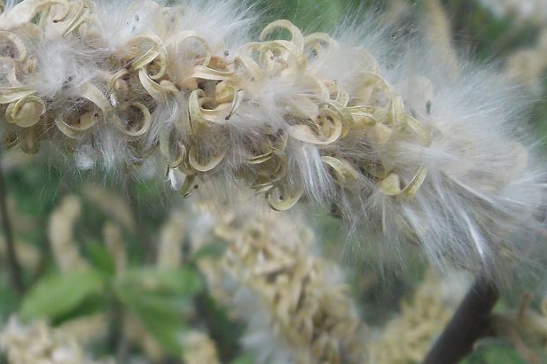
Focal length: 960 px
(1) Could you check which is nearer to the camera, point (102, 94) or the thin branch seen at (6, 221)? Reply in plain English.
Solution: point (102, 94)
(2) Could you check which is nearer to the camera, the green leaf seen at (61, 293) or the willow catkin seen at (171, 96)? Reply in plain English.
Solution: the willow catkin
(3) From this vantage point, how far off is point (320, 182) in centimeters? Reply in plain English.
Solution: 8.3 centimetres, roughly.
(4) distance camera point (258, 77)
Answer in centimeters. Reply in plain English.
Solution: 8.3 centimetres, roughly.
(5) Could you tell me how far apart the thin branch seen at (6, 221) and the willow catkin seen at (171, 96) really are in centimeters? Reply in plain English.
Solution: 8.0 centimetres or so.
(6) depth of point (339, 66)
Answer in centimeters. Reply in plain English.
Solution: Close to 8.5 centimetres.
